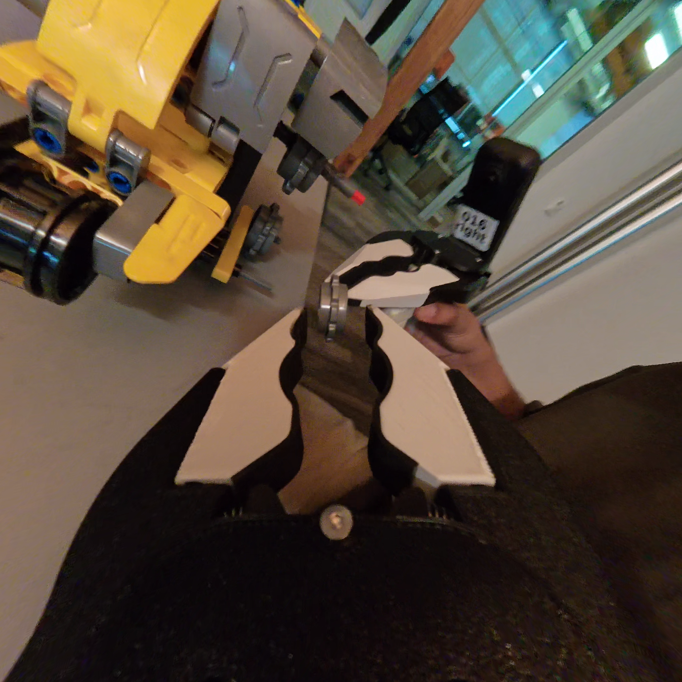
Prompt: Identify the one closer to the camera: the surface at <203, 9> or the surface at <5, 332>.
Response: surface at <203, 9>

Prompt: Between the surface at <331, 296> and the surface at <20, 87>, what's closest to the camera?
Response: surface at <20, 87>

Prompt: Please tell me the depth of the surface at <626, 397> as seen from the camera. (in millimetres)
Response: 241

